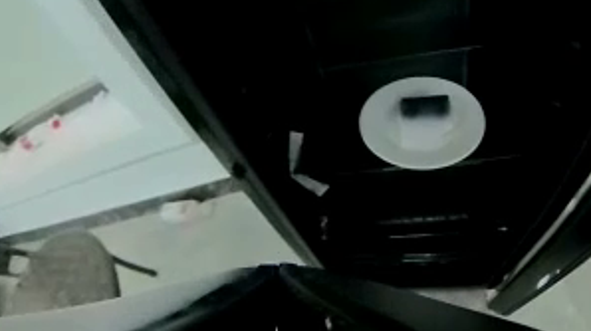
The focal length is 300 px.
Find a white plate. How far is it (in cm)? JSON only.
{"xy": [379, 115], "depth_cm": 36.8}
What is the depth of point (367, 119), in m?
0.371
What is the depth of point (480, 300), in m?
0.524
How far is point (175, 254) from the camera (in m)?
0.902
